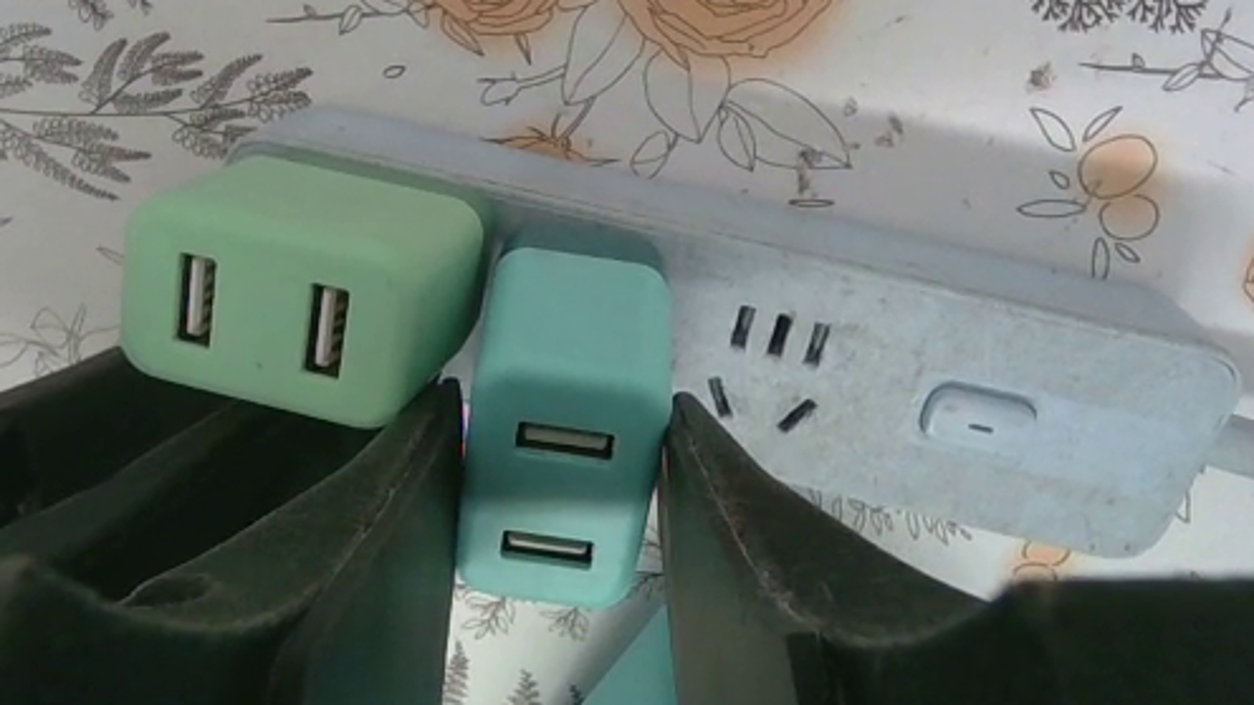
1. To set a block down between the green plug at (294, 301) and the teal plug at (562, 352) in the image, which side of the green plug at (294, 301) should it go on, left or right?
right
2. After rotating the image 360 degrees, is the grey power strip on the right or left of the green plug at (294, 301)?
right
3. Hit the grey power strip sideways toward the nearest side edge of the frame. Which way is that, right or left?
right
